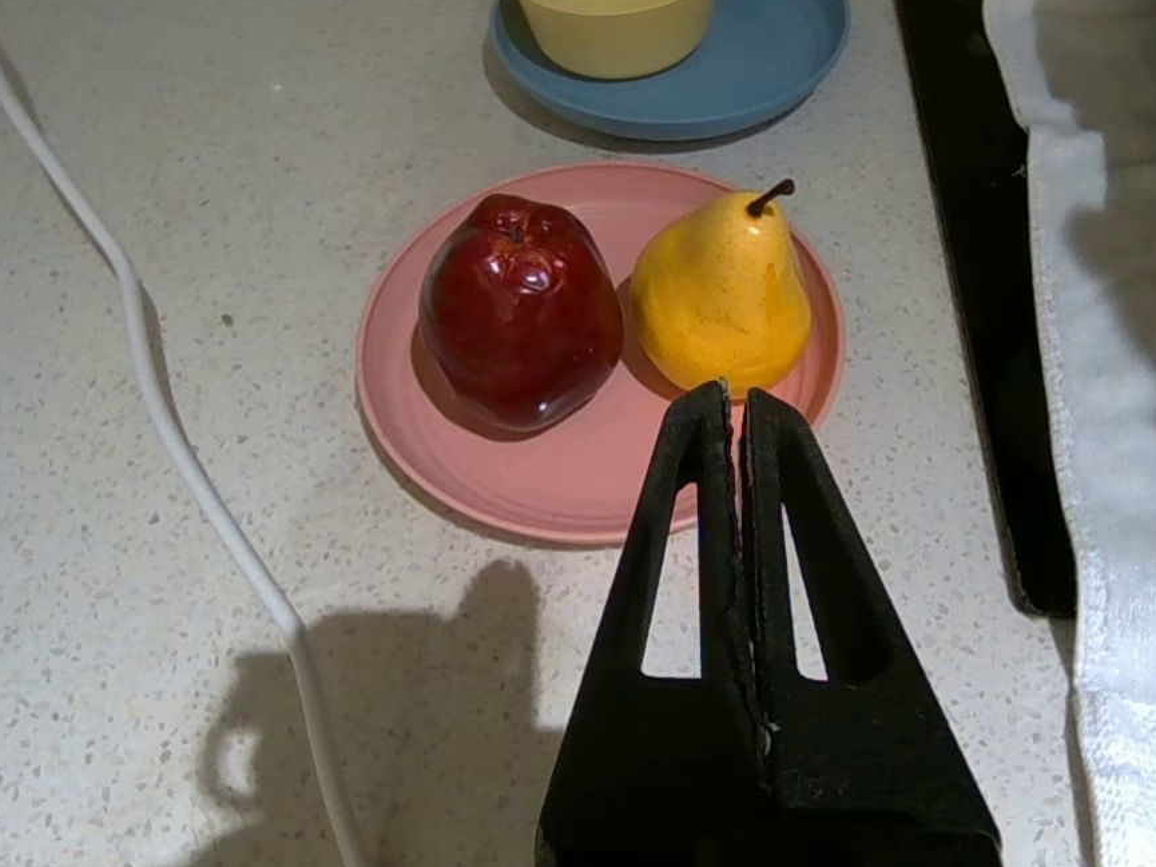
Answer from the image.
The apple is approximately 7.1cm in width.
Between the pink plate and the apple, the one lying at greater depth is the pink plate.
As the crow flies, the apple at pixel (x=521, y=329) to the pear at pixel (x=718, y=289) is 7.2cm.
